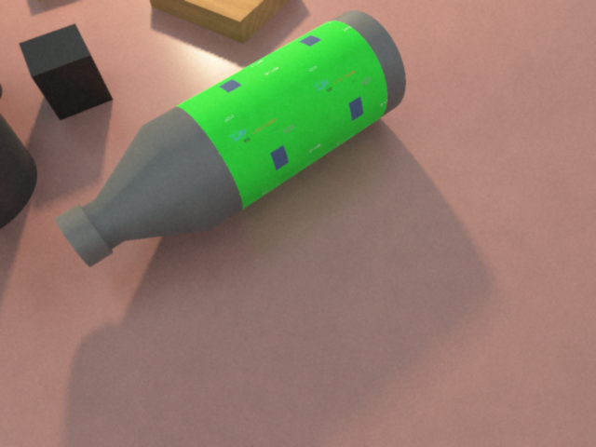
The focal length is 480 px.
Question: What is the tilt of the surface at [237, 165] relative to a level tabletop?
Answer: 56°.

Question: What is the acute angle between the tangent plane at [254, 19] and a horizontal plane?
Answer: 90°.

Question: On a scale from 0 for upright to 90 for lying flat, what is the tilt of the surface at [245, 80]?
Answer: 79°.

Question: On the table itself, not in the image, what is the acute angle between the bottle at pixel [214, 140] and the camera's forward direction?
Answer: 56°.

